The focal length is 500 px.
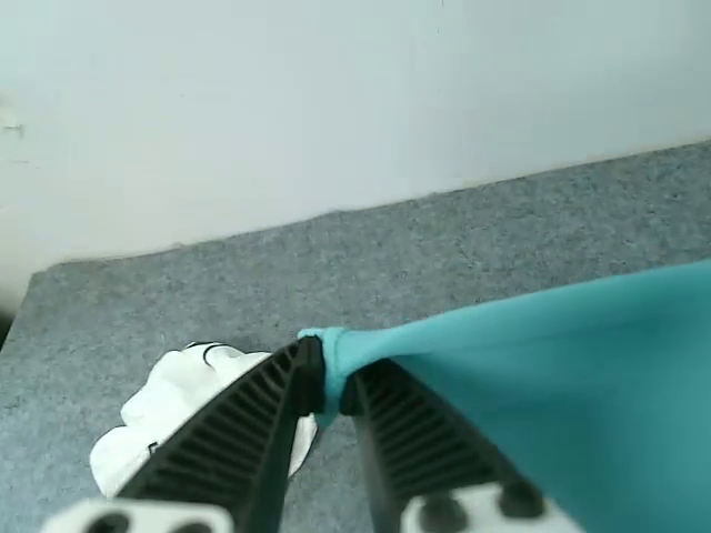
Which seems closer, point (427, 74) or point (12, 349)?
point (427, 74)

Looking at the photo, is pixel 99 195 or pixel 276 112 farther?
pixel 99 195

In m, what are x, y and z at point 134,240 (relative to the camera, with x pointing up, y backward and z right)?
(0.033, -0.588, -0.257)

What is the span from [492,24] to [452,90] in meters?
0.062

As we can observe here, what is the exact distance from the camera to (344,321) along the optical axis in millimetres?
465

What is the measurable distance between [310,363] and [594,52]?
1.387 ft

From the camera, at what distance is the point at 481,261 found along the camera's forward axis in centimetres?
47.1

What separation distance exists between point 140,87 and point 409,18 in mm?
234

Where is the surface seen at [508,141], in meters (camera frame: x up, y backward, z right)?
(0.124, -0.493, 0.150)

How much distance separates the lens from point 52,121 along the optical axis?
457mm

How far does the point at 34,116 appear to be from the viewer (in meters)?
0.451

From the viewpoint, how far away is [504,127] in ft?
1.572

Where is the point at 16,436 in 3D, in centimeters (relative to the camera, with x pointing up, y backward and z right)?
(-15.9, -47.3, -32.0)

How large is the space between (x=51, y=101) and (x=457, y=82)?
0.356 m

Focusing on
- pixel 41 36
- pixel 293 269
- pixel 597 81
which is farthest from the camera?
pixel 293 269

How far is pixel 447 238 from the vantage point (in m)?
0.497

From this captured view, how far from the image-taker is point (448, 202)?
0.525 meters

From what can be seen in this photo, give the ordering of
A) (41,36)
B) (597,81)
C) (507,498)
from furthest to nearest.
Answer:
(597,81), (41,36), (507,498)

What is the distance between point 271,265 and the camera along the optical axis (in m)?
0.528

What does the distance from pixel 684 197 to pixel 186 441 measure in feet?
1.661

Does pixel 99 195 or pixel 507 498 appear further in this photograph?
pixel 99 195

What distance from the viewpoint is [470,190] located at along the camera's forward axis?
52.8cm

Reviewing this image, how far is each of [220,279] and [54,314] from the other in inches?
7.69
